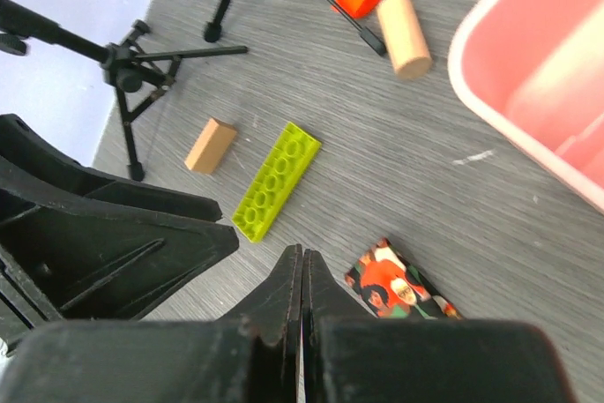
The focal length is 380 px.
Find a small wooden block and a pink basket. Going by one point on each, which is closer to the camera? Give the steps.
Small wooden block: pixel (218, 134), depth ≈ 33.4 cm
Pink basket: pixel (565, 66), depth ≈ 20.7 cm
Comparison: 20.7 < 33.4
Closer: pink basket
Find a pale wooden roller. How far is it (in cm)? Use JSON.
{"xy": [405, 41], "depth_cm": 23.9}
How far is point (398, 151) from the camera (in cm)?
25.9
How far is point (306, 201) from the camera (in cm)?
29.7
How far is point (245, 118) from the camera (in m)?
0.343
